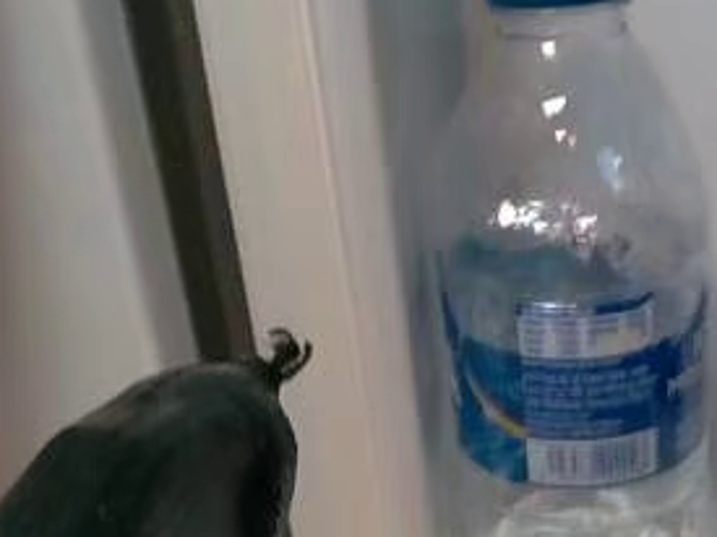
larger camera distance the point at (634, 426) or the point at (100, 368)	The point at (100, 368).
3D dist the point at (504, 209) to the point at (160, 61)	0.136 m.
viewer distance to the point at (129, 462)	0.075 m.
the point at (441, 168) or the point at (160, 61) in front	The point at (441, 168).
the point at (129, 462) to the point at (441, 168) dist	0.169 m.
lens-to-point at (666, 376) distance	0.220 m.
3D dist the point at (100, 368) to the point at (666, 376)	0.249 m.
